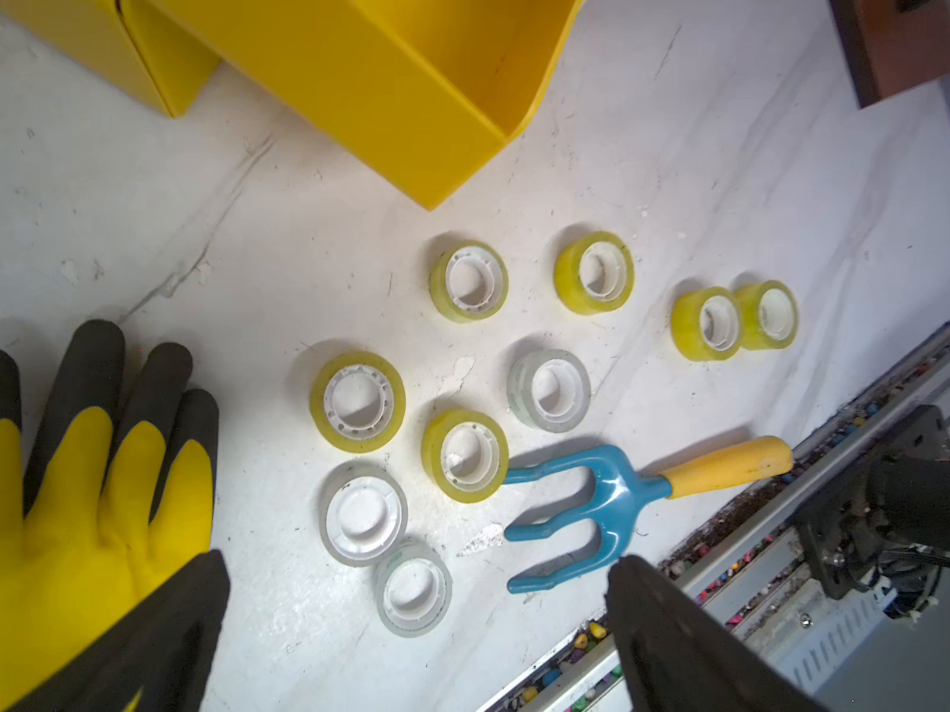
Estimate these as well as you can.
Q: Length of the straight line joining the yellow glove at (x=50, y=544) and the yellow-tinted roll at (x=766, y=302)?
A: Approx. 44.3 centimeters
Q: need width of the yellow-green tape roll at (x=465, y=443)
A: Approx. 4.5 centimeters
Q: Compute the depth of the yellow glove at (x=50, y=544) in camera coordinates.
A: Approx. 15.6 centimeters
